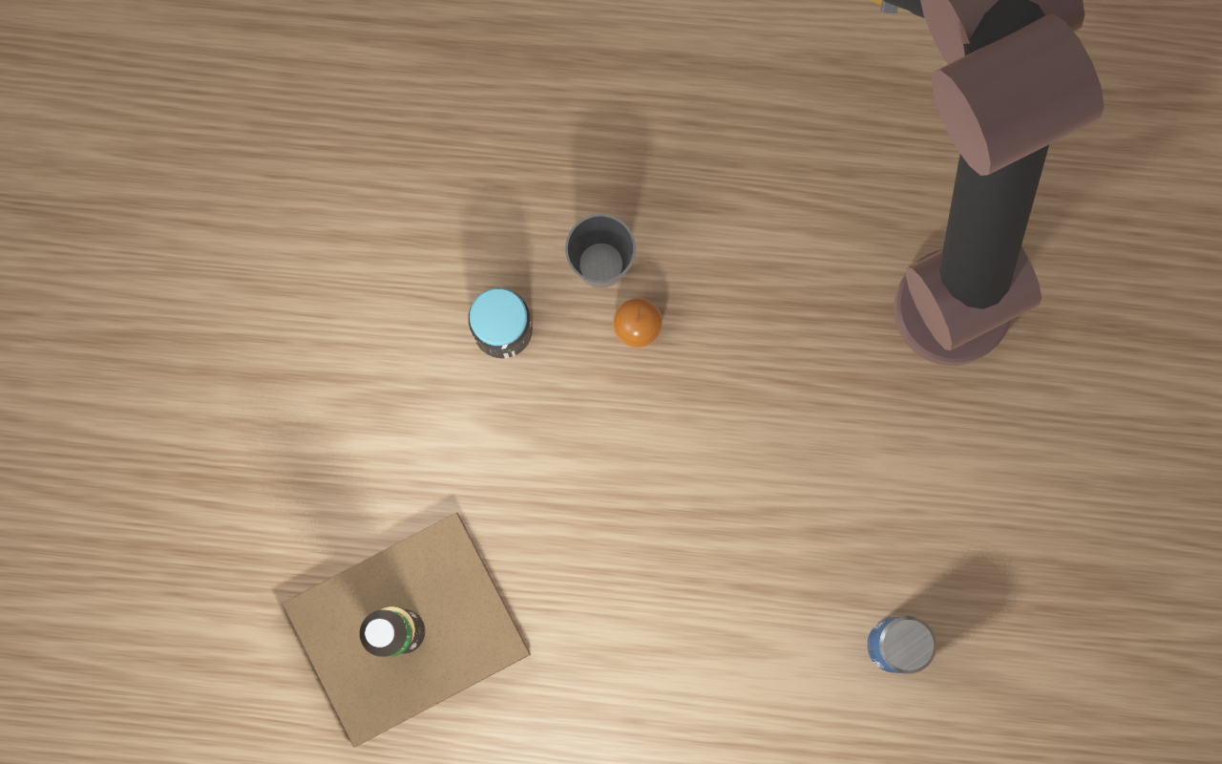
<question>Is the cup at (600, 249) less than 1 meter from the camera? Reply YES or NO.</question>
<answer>NO.</answer>
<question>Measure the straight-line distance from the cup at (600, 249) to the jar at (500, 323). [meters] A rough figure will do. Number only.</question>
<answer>0.2</answer>
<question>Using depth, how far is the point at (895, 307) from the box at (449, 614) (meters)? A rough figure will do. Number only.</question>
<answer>0.7</answer>
